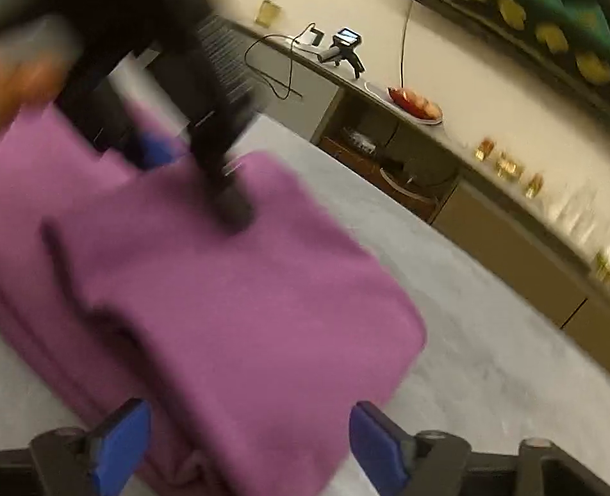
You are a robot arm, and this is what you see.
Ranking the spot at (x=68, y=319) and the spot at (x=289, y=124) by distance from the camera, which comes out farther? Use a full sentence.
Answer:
Between the spot at (x=68, y=319) and the spot at (x=289, y=124), the object deeper in the scene is the spot at (x=289, y=124).
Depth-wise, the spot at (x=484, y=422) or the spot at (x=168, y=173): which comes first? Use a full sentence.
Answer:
Of the spot at (x=484, y=422) and the spot at (x=168, y=173), the one in front from the camera's view is the spot at (x=168, y=173).
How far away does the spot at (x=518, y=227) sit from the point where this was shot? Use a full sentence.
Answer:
The distance between the lens and the spot at (x=518, y=227) is 139.1 centimeters.
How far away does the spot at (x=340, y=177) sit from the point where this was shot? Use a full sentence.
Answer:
The scene depth at the spot at (x=340, y=177) is 55.4 centimeters.
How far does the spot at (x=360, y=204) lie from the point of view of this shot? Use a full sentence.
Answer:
The distance from the camera to the spot at (x=360, y=204) is 51.2 centimeters.
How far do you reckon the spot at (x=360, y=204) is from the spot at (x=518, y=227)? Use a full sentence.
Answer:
Measured point to point, the spot at (x=360, y=204) and the spot at (x=518, y=227) are 107.0 centimeters apart.
